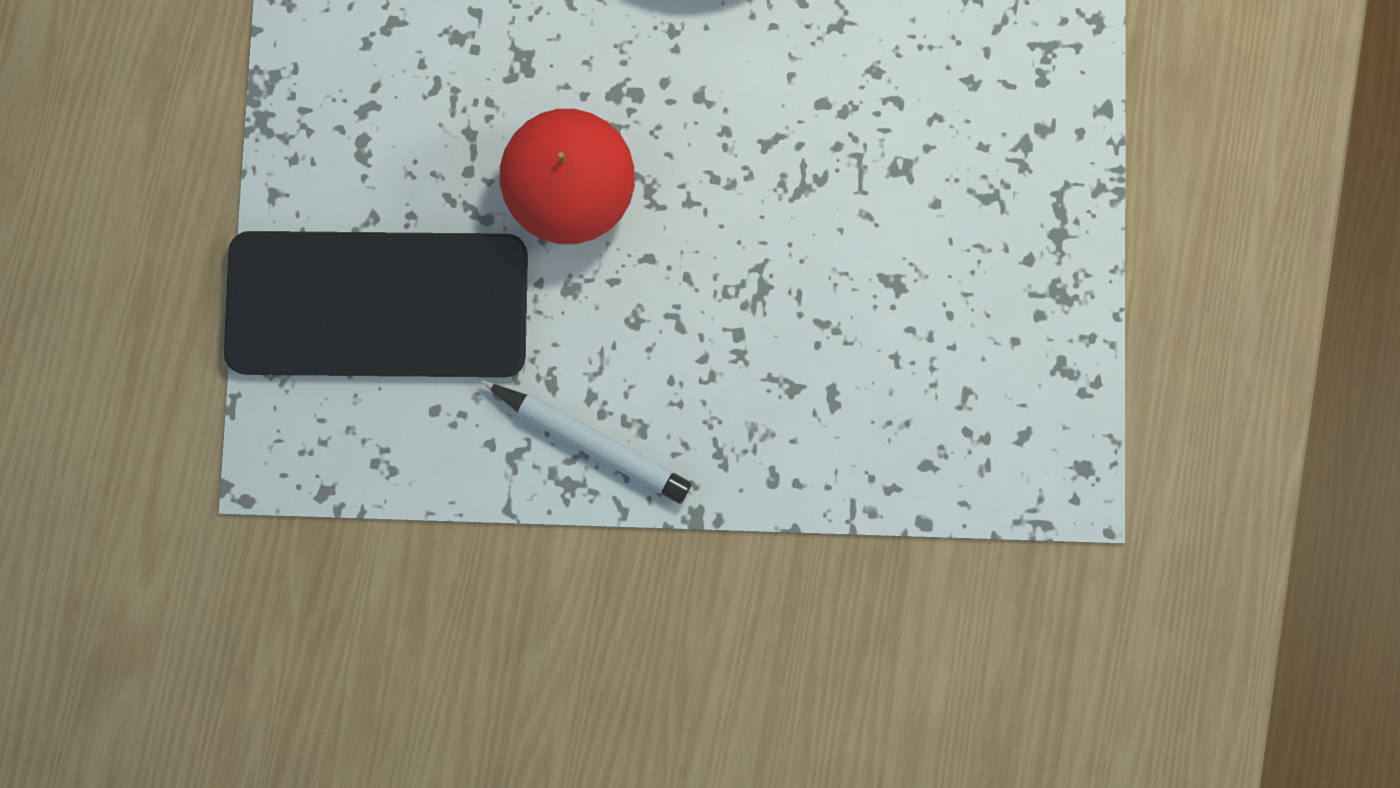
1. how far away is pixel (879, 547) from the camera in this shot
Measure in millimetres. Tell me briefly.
The camera is 830 millimeters from pixel (879, 547).
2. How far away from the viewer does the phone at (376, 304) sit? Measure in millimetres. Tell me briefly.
The depth is 832 millimeters.
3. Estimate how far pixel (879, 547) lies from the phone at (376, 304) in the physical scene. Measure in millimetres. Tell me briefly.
Looks like 273 millimeters.
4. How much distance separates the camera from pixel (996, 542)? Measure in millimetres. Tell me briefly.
Looks like 830 millimeters.
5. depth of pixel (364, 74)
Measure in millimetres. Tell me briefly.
855 millimeters, roughly.
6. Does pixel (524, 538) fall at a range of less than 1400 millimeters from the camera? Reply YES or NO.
YES
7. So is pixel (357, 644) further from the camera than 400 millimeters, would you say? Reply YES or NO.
YES
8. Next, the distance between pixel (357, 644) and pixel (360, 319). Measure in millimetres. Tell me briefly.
Roughly 158 millimeters.
